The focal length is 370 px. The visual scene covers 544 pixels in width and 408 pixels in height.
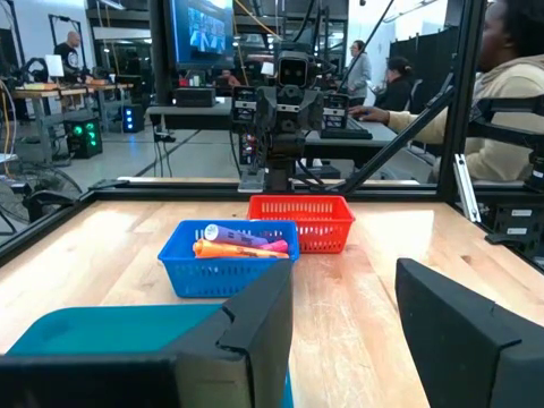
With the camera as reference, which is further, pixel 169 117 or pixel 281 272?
pixel 169 117

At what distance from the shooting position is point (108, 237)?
584mm

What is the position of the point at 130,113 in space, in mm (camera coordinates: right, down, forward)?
(-1686, -1087, 4596)

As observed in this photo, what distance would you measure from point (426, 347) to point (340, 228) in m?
0.431

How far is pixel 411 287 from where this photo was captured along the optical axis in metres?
0.088

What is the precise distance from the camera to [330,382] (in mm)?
306

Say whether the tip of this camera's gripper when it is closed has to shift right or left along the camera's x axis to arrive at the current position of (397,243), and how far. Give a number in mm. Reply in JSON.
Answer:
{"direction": "right", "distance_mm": 176}

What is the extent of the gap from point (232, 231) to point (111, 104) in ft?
15.222

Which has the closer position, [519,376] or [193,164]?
[519,376]

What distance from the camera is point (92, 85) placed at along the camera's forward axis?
3.943 meters

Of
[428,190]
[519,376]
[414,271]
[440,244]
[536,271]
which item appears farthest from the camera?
[428,190]

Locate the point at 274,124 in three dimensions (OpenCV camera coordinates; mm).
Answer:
(6, -119, 552)

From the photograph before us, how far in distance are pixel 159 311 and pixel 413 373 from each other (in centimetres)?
22.3

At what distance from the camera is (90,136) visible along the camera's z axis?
12.088 ft

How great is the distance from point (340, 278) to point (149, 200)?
1.466 ft

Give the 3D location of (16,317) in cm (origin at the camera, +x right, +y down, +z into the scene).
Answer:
(-26.2, 11.8, 40.0)

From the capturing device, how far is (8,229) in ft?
8.131

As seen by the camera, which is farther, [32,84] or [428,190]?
[32,84]

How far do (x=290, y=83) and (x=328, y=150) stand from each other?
1.639ft

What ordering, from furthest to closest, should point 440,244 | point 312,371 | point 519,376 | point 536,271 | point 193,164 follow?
point 193,164 → point 440,244 → point 536,271 → point 312,371 → point 519,376

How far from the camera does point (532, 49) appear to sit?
3.040 ft

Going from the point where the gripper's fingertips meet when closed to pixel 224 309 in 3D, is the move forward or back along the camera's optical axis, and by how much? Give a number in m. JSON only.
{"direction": "back", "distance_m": 0.032}

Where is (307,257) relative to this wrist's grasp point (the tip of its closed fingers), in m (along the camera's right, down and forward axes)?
(0.031, 0.056, 0.409)

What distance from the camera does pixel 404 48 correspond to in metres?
3.347

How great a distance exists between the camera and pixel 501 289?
1.415 ft

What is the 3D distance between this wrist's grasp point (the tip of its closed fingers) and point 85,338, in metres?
0.272

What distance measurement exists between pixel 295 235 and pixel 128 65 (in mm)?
4692
